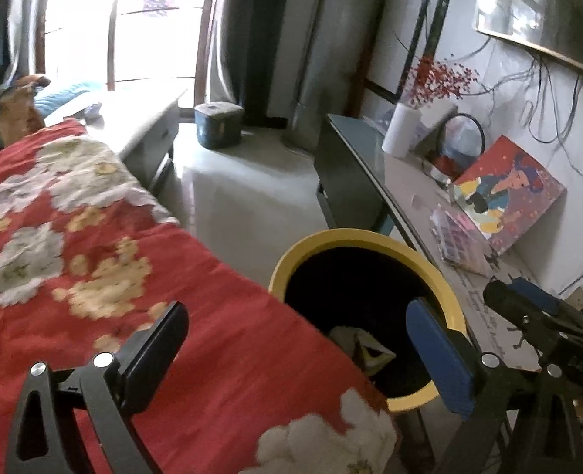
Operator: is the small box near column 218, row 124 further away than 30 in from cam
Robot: Yep.
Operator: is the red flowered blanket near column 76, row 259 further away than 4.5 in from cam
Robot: Yep.
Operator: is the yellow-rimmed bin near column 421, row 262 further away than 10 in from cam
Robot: Yep.
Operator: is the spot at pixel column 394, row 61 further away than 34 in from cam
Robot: Yep.
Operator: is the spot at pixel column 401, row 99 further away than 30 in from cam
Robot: Yep.
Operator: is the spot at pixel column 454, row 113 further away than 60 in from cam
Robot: Nope.
